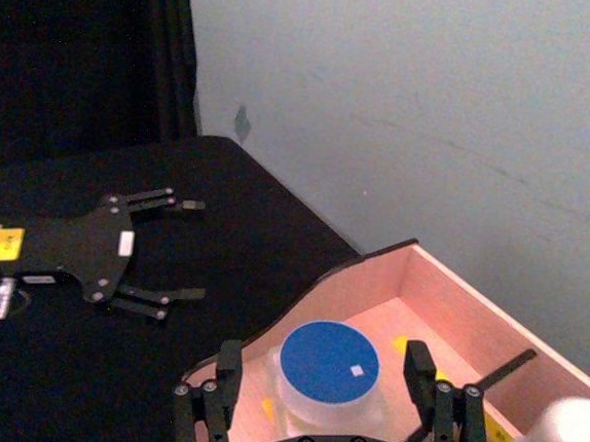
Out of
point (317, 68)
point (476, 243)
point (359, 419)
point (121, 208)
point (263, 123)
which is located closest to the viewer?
point (359, 419)

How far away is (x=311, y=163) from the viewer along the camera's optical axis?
1.885ft

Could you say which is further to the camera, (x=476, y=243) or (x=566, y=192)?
(x=476, y=243)

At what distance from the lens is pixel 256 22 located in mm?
598

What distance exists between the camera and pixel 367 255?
0.287m

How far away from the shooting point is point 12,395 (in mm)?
329

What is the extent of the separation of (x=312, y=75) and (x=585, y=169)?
1.101ft

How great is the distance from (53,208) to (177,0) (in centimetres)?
47.6

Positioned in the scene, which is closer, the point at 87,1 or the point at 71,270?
the point at 71,270

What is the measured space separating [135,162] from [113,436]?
0.481 metres

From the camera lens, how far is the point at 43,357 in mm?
360

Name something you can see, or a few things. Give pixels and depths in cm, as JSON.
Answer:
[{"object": "box wall", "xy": [288, 307], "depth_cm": 26.9}, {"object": "watermelon frost", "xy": [330, 364], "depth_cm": 20.7}]

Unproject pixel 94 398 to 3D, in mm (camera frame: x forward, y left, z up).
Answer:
(331, 164, -145)

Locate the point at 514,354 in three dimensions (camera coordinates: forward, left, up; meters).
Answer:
(0.242, -0.135, -0.082)

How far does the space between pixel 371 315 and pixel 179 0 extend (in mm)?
743

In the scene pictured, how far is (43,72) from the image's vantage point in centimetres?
72.4

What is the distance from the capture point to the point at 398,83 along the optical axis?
39.6 centimetres

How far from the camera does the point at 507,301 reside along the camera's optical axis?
1.159ft
